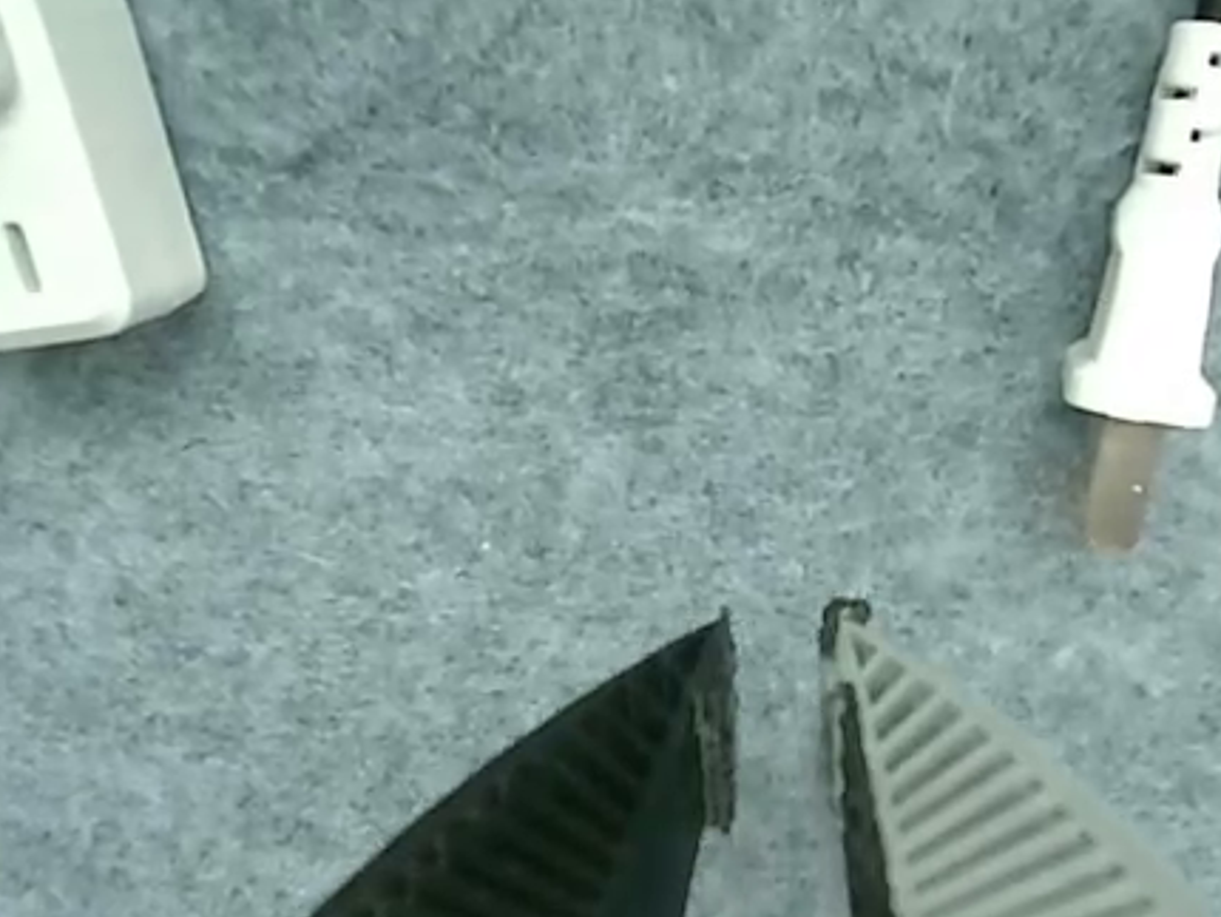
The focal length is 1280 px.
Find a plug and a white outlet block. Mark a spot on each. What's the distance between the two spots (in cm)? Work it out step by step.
Plug: pixel (1137, 367), depth ~ 12.5 cm
White outlet block: pixel (26, 211), depth ~ 12.5 cm
Gap in the image plane ~ 10.9 cm
Depth gap = 12.5 - 12.5 = 0.0 cm
Straight-line distance = sqrt(gap in the image plane**2 + depth gap**2) = sqrt(10.9**2 + 0.0**2) = 10.9 cm
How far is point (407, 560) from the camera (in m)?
0.161
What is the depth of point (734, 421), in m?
0.151
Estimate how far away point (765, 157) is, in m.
0.139
